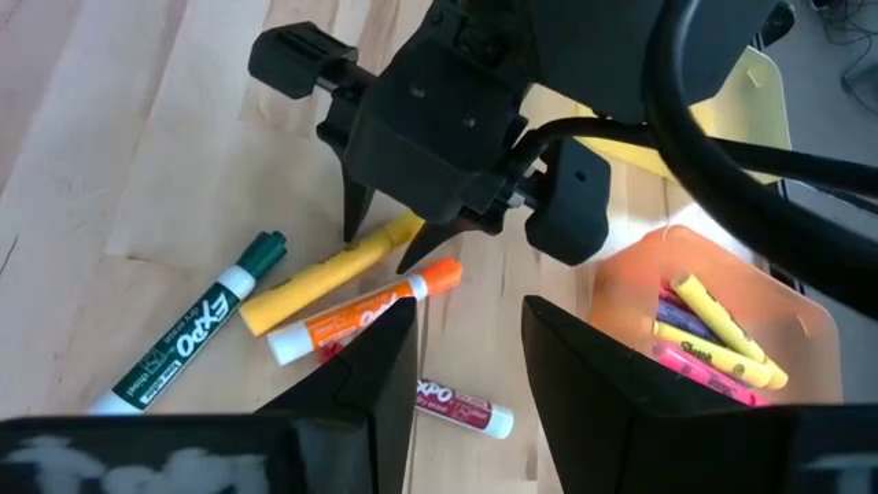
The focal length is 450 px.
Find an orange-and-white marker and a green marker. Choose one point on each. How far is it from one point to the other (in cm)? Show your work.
Orange-and-white marker: at (297, 338), depth ≈ 22.9 cm
Green marker: at (132, 395), depth ≈ 19.5 cm
Gap in the image plane ≈ 6.5 cm
Depth gap = 22.9 − 19.5 = 3.4 cm
Total distance = √(gap in the image plane² + depth gap²) = √(6.5² + 3.4²) = 7.3 cm
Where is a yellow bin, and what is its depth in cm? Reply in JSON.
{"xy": [742, 115], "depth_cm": 43.2}
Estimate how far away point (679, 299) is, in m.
0.346
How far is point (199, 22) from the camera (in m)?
0.270
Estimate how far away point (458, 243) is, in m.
0.303
